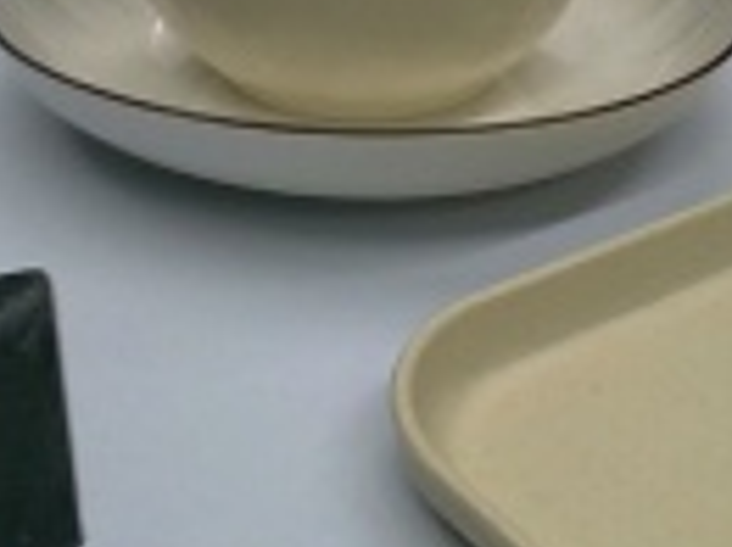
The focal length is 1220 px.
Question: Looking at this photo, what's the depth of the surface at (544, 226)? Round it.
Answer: about 26 centimeters

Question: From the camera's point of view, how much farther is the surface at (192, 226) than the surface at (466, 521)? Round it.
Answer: about 9 centimeters

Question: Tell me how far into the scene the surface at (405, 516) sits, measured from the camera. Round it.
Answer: about 18 centimeters

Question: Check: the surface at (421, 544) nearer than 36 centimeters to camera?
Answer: yes

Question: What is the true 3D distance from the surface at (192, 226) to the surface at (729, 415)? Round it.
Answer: about 12 centimeters

